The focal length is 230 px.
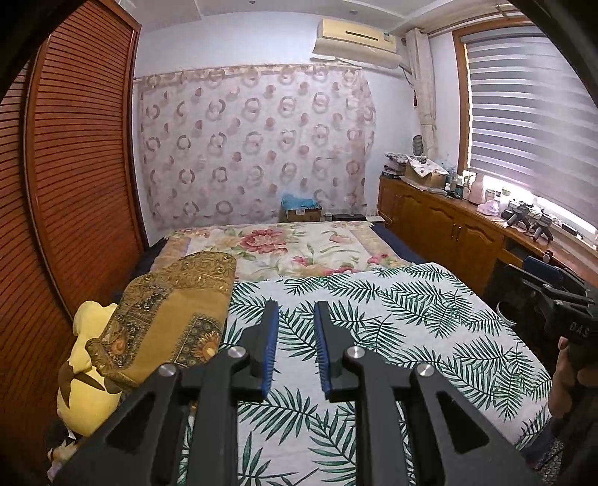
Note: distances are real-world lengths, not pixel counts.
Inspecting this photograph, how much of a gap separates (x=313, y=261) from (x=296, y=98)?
1.56 m

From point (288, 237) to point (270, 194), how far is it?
2.899 ft

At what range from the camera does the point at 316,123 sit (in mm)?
1900

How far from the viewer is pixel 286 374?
10.80 inches

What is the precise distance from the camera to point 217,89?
158.3 cm

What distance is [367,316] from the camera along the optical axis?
38.5cm

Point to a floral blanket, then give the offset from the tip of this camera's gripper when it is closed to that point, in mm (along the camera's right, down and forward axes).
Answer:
(292, 247), offset (-26, -37, 1122)

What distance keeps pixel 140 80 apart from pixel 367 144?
92.31 inches

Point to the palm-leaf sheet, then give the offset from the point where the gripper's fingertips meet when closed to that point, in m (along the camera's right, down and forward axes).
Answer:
(392, 318), offset (0.173, 0.093, 0.245)

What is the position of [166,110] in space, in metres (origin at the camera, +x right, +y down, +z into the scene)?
(-1.180, -1.237, 1.547)

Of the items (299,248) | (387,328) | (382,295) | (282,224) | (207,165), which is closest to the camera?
(387,328)

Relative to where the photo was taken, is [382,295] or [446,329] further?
[382,295]

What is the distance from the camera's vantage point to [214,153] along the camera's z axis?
72.38 inches

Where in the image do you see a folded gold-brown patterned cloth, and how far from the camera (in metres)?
[172,314], 0.308 metres

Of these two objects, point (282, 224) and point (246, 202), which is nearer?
point (282, 224)

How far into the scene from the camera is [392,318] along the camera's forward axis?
1.225ft

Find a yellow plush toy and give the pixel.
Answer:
[84, 374]

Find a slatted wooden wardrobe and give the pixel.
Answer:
[75, 187]

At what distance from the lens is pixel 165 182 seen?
6.006 ft

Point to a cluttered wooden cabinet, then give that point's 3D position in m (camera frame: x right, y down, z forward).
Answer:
(449, 224), at (1.088, -0.164, 1.378)

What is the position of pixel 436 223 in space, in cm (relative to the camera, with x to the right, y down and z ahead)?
(106.2, -18.2, 150.9)

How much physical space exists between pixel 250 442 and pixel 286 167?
2.09m

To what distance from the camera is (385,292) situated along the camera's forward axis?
0.45 metres
